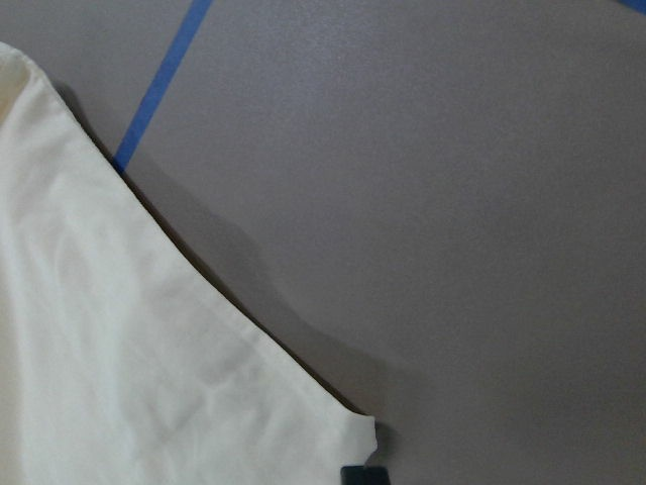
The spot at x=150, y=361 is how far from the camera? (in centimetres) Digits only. 21.6
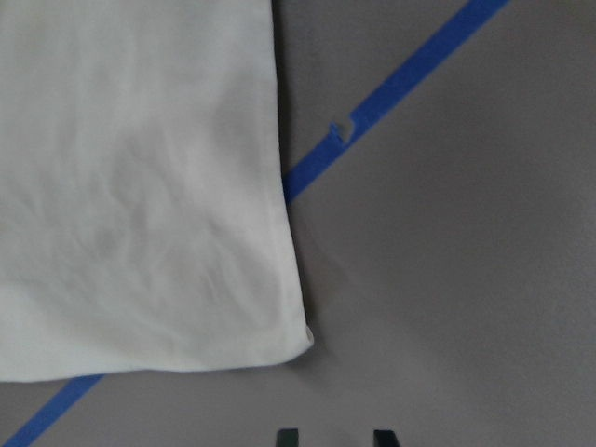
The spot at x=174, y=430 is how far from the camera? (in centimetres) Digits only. 21.6
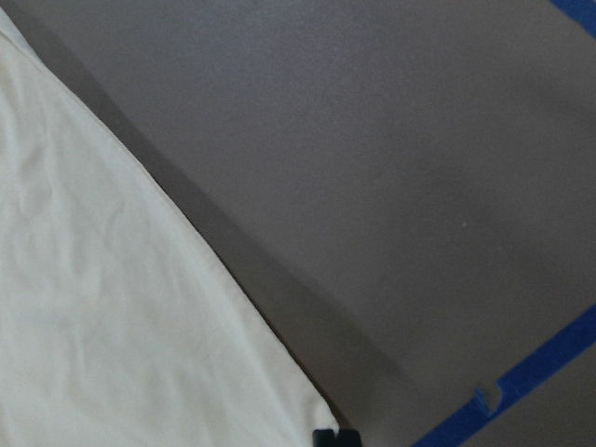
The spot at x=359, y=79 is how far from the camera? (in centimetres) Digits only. 18.8
